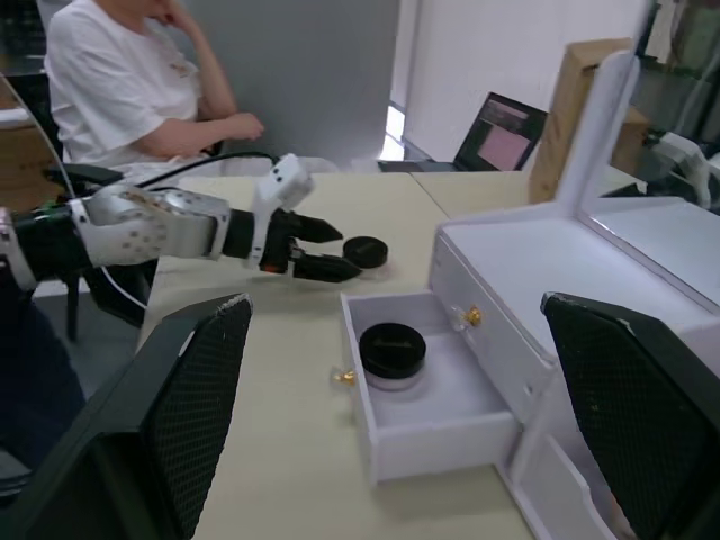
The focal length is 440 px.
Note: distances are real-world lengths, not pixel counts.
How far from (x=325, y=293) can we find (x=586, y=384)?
39.5cm

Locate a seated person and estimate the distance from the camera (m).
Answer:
[135, 84], 1.050 m

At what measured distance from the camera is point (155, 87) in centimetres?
112.0

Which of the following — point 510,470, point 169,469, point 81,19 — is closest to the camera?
point 169,469

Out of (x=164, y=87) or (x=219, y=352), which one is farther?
(x=164, y=87)

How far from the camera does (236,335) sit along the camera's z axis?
92 mm

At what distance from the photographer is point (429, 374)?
37.0 centimetres

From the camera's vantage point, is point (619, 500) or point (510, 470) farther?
point (510, 470)

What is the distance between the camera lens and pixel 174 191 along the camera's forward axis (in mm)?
411

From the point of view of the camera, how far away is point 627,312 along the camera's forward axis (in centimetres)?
8.2

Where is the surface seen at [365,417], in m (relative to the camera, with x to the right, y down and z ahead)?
(0.003, 0.101, 0.293)

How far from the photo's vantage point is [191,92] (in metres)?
1.232

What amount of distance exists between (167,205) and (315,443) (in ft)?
0.787

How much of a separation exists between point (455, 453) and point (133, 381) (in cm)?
27.1

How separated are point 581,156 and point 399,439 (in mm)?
267

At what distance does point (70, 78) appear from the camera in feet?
3.331

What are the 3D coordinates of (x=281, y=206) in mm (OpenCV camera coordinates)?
(-78, -58, 436)

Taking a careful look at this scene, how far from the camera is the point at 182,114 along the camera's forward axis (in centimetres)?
119.5
